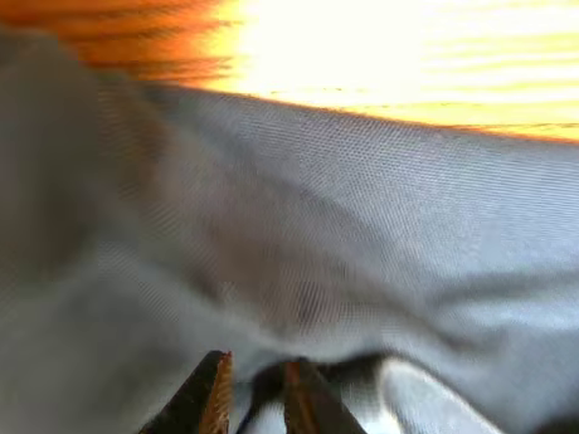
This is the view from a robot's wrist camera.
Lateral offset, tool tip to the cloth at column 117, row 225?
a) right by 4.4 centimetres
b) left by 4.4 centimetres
b) left by 4.4 centimetres
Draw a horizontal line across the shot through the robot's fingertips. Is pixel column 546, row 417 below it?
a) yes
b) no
a) yes
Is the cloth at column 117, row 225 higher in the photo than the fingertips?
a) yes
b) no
a) yes
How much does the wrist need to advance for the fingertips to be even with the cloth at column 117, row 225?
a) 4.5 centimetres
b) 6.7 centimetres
a) 4.5 centimetres
